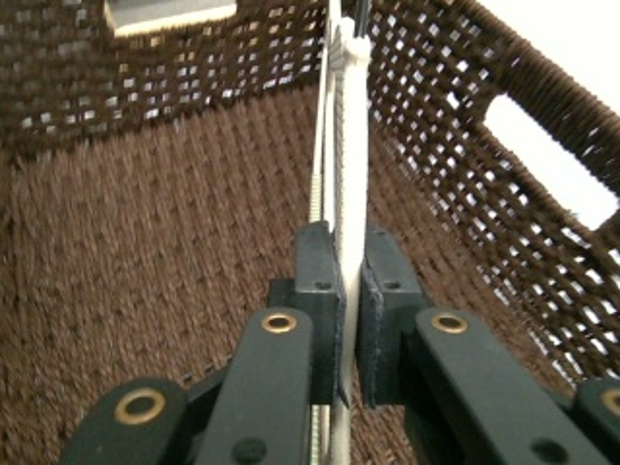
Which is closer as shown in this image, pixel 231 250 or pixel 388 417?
pixel 388 417

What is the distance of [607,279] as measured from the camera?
0.627ft

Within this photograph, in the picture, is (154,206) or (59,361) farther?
(154,206)

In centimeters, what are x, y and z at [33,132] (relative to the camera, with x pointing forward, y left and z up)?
(26.0, 17.7, 6.4)

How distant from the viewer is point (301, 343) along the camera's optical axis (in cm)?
6.7

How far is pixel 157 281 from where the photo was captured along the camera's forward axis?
23.6 cm

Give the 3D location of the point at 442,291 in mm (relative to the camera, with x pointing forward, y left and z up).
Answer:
(250, -78, -35)

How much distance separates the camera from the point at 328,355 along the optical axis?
0.081 m

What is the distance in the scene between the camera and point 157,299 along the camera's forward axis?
9.12 inches

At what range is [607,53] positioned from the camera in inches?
16.17

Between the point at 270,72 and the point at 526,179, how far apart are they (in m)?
0.194

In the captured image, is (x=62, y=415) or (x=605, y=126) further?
(x=62, y=415)

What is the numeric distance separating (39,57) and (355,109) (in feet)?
0.751

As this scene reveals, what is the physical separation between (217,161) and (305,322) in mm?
231

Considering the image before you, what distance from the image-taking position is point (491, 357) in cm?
6.4

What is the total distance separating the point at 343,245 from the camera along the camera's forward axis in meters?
0.091

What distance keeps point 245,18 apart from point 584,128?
0.681 ft

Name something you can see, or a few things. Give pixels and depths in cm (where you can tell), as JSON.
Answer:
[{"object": "cream hanger", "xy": [349, 146]}, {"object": "brown wicker basket", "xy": [80, 243], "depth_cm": 24.4}]
